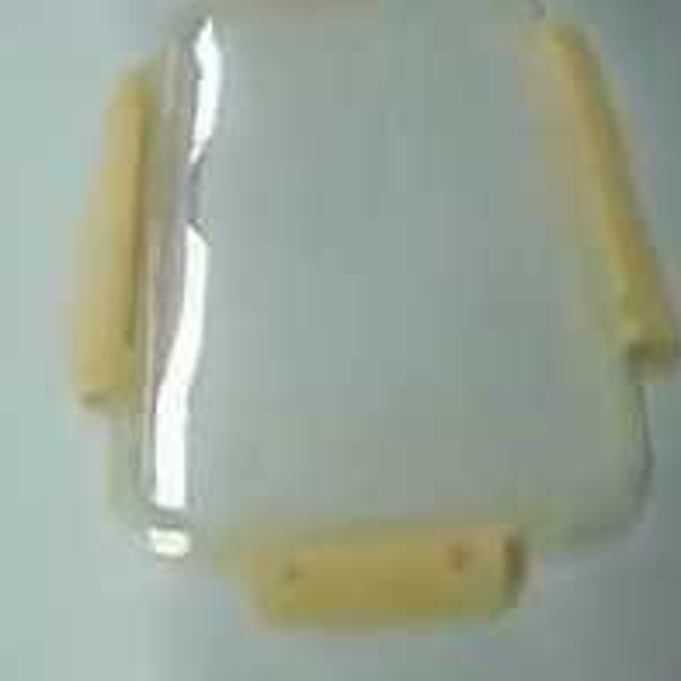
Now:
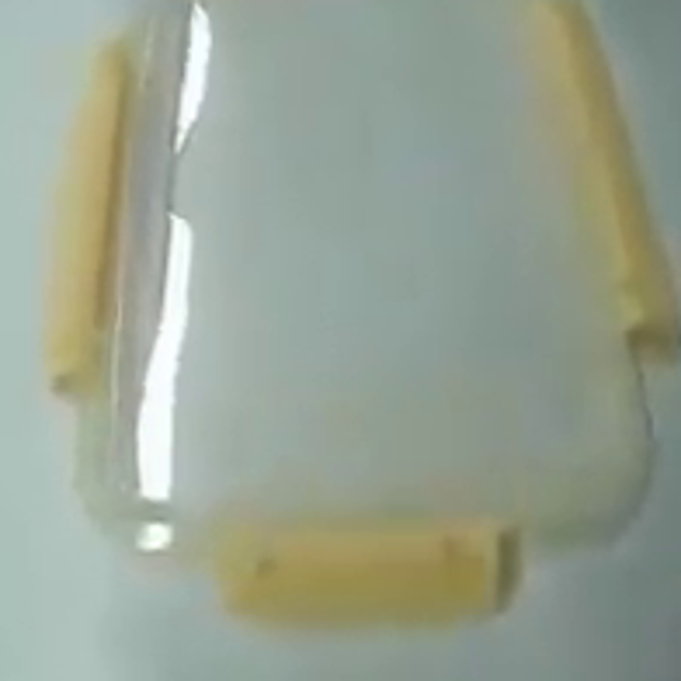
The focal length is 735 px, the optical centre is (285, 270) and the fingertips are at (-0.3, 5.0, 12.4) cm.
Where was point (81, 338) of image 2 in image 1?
[112, 358]
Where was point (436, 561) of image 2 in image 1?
[445, 564]
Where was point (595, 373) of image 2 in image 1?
[597, 388]
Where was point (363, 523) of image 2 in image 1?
[377, 530]
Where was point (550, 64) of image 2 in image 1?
[556, 94]
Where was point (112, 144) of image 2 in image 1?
[136, 173]
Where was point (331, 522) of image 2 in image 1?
[347, 530]
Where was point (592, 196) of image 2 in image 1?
[593, 220]
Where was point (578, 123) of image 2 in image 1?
[582, 151]
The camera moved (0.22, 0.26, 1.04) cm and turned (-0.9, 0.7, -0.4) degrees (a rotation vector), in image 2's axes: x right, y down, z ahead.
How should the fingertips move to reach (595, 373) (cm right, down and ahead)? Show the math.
Same point in image 1: (597, 388)
Lens distortion: too large to triangulate
Estimated depth ≈ 16.6 cm
Right of the camera ≈ 7.5 cm
Down from the camera ≈ 2.5 cm
From the fingertips = (right, down, depth) - fingertips = (7.5, 2.5, 16.6) - (-0.3, 5.0, 12.4) = (7.8, -2.5, 4.2) cm
Between the fingers? no
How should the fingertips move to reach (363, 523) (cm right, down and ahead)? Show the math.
Same point in image 1: (377, 530)
Lens distortion: too large to triangulate
Estimated depth ≈ 16.1 cm
Right of the camera ≈ 1.8 cm
Down from the camera ≈ 5.8 cm
From the fingertips = (right, down, depth) - fingertips = (1.8, 5.8, 16.1) - (-0.3, 5.0, 12.4) = (2.1, 0.8, 3.7) cm
Between the fingers? no
